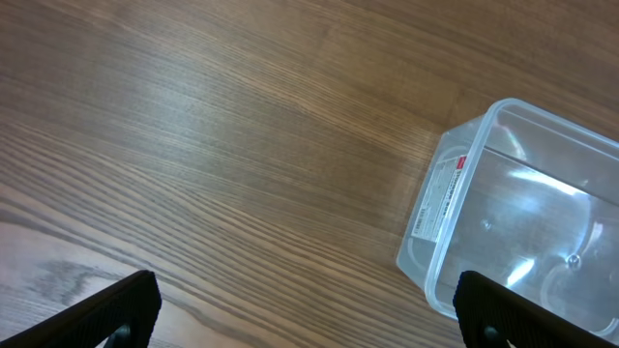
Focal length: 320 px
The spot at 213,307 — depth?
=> 12.6 in.
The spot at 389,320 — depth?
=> 13.3 in.
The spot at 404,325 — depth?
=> 13.3 in.
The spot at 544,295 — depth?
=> 14.0 in.
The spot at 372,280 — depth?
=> 13.3 in.
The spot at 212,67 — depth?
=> 12.9 in.
